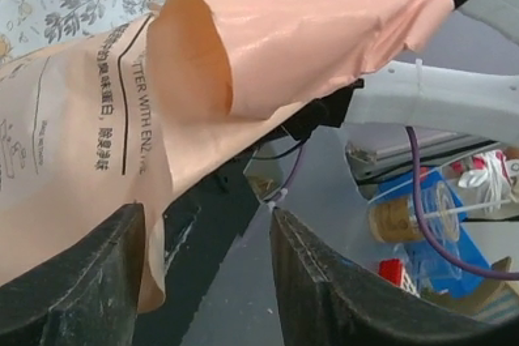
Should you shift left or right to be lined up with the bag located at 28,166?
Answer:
left
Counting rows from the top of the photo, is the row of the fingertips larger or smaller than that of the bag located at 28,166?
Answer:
larger
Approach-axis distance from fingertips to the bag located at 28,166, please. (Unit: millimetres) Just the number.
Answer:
42
